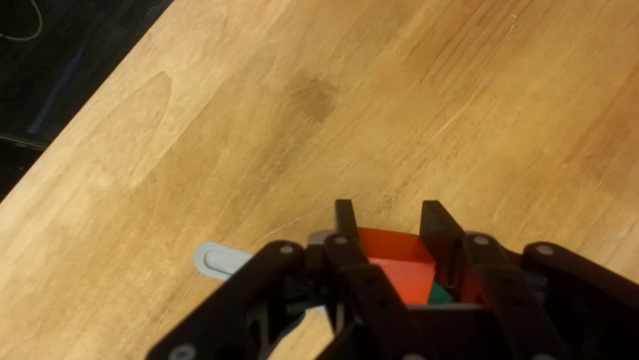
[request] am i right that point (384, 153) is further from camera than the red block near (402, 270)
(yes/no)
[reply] Yes.
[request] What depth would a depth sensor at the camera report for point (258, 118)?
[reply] ~0.270 m.
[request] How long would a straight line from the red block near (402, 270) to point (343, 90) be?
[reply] ~0.163 m.
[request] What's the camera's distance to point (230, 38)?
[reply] ~0.274 m.
